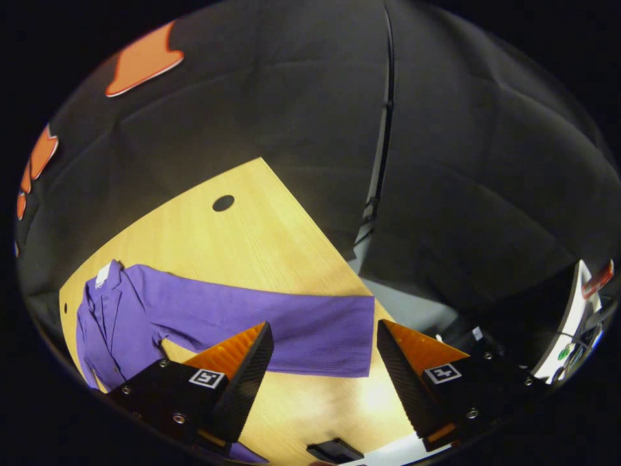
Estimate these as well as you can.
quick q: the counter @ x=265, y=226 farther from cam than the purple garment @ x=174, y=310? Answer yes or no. yes
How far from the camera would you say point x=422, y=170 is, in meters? 0.539 m
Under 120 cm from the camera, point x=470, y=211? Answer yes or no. yes
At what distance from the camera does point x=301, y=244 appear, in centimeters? 33.8 cm
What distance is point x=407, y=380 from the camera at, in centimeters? 6.6 cm
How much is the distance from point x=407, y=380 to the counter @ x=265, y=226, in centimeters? 34.7 cm
